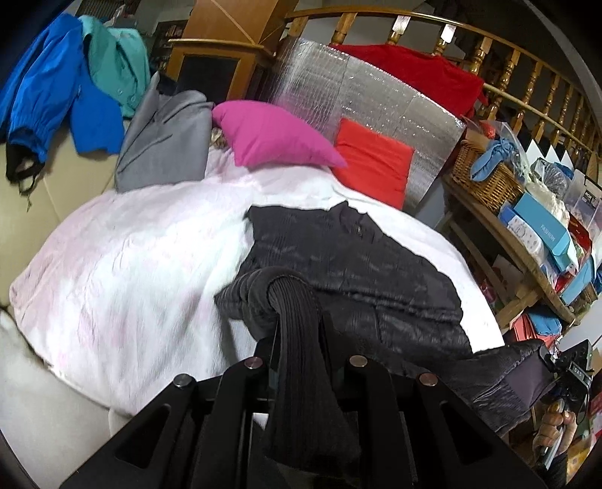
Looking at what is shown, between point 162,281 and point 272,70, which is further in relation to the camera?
point 272,70

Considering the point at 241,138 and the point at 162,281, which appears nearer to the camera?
the point at 162,281

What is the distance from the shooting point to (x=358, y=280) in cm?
41.1

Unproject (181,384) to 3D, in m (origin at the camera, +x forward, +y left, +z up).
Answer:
(0.065, 0.042, -0.045)

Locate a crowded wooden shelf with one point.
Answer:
(527, 275)

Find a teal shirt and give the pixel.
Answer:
(117,64)

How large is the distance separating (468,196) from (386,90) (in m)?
0.606

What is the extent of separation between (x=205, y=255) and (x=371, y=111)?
968 mm

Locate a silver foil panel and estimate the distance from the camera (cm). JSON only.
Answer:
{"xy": [339, 87], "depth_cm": 81.2}

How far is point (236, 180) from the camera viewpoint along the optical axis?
0.614 meters

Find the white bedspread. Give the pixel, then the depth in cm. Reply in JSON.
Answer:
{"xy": [132, 271], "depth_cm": 29.3}

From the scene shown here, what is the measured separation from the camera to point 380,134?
36.82 inches

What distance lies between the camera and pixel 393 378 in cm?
7.8

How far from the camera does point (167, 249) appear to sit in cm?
35.0

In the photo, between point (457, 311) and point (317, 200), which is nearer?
point (457, 311)

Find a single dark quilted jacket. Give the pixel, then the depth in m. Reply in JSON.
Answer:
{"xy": [350, 263], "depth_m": 0.436}

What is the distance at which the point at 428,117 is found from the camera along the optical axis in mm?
828

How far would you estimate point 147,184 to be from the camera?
1.494ft

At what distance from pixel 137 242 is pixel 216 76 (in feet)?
2.404

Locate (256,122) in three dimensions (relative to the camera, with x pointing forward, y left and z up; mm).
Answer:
(514, 115, 348)

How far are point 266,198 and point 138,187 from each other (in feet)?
1.126

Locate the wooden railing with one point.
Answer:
(527, 75)

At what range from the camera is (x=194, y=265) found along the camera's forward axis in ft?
1.136
